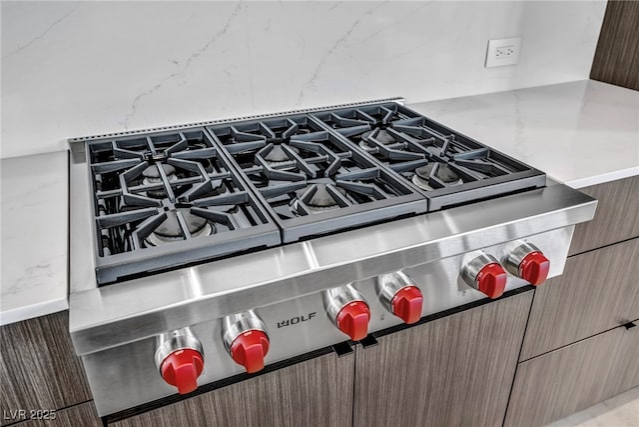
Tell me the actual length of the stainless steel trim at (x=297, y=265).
2.8 ft.

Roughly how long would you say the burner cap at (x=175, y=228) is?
0.3 ft.

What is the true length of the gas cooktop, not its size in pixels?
2.7 ft.

